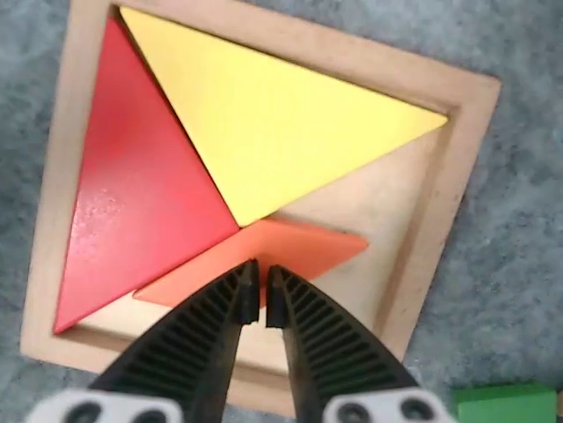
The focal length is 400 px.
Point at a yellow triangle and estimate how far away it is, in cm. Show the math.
Location: (276, 128)
Opposite edges: (232, 213), (284, 61)
Apparent size = sqrt((284 - 232)^2 + (213 - 61)^2) = 161 px
Actual size: about 4.6 cm
Depth = focal length * actual size / apparent size = 400 * 4.6 / 161 = 11.4 cm
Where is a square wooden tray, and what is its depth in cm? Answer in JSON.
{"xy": [399, 202], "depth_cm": 12.8}
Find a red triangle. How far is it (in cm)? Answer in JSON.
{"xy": [151, 211], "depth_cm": 12.1}
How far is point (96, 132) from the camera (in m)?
0.116
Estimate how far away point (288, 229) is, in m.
0.125
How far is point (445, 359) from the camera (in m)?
0.144
